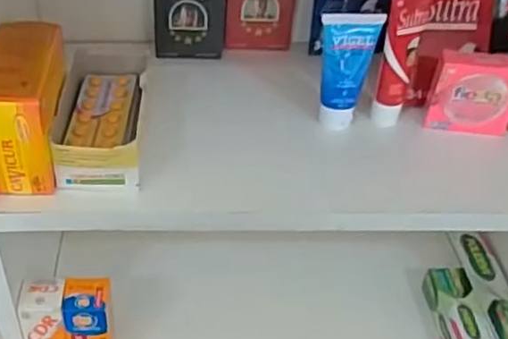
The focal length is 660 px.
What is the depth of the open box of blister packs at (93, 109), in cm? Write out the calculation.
Edge pixels: (105, 45), (92, 188)
True size ≈ 11.6 cm
Size in pixels = √((105 − 92)² + (188 − 45)²) = 144 px
Depth = focal length × true size ÷ size in pixels = 660 × 11.6 ÷ 144 = 53.2 cm
